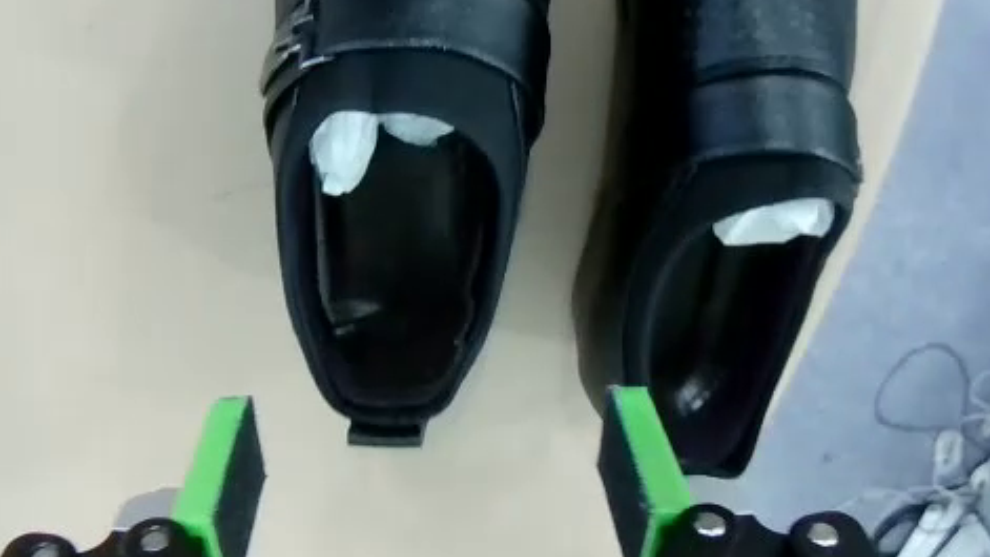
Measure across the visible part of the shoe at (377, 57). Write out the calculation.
Actual span ≈ 7.2 cm
Edge pixels: (272, 49), (545, 71)
Apparent span = √((545 - 272)² + (71 - 49)²) = 274 px
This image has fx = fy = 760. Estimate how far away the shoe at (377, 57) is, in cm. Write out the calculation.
Distance from the camera = focal length · actual span / apparent span = 760 · 7.2 / 274 = 20.0 cm
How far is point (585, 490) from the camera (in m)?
0.361
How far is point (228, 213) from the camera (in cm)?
29.8
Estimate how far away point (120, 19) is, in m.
0.265
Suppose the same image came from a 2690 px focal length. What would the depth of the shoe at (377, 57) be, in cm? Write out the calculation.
Distance from the camera = focal length · actual span / apparent span = 2690 · 7.2 / 274 = 70.7 cm
